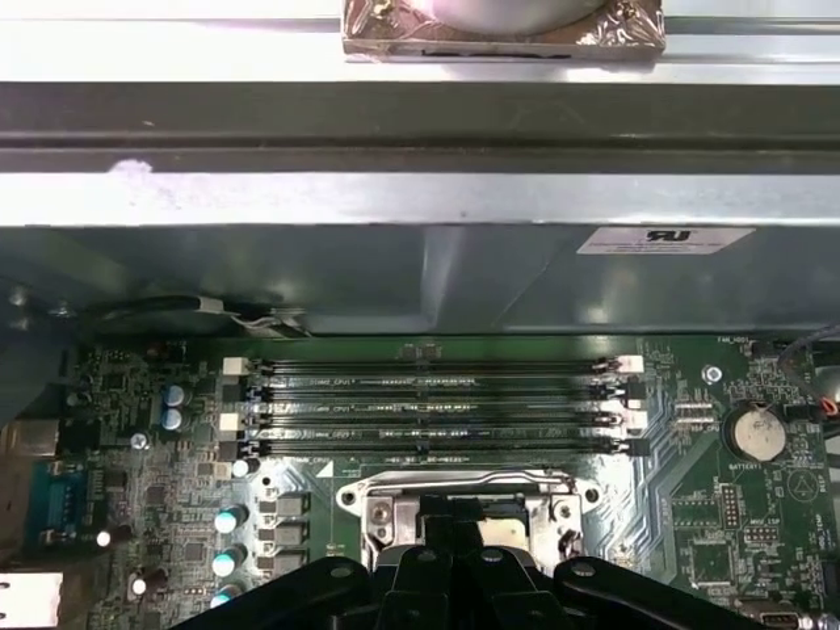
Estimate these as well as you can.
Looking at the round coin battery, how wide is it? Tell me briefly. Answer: Something like 24mm.
